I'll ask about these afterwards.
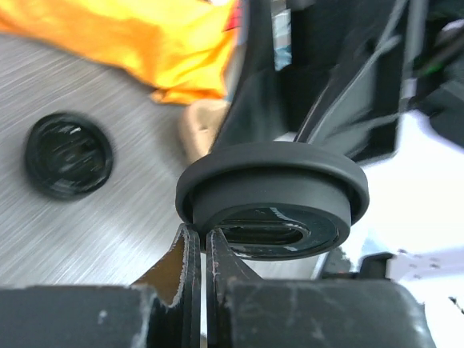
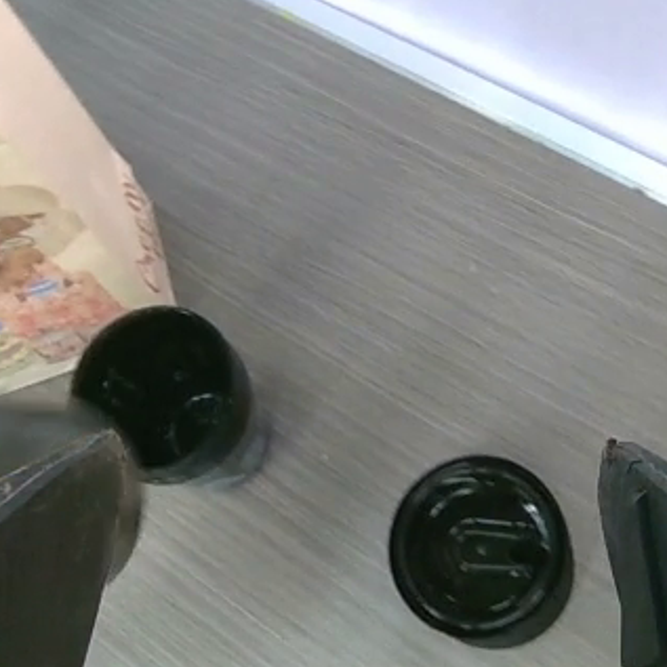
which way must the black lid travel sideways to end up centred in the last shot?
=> left
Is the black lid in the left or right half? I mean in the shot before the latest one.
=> left
